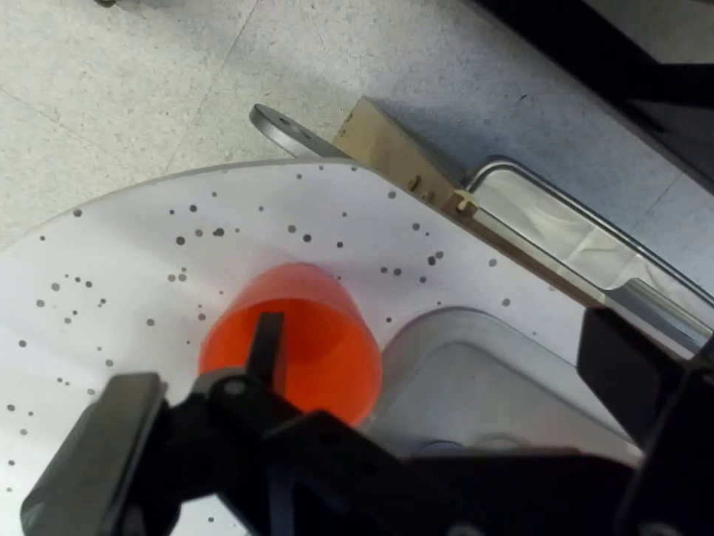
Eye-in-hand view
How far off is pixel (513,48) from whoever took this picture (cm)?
The depth is 72.0 cm.

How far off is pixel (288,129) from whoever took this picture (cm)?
The depth is 31.4 cm.

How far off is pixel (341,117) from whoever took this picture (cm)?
The depth is 73.7 cm.

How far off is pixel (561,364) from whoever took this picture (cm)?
The depth is 22.0 cm.

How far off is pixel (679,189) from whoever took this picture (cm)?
The depth is 79.8 cm.

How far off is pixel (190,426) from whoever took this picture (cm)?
The depth is 10.3 cm.

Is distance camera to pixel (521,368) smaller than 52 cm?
Yes

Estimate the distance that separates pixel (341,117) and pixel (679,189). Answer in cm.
Straight line: 49.6 cm.

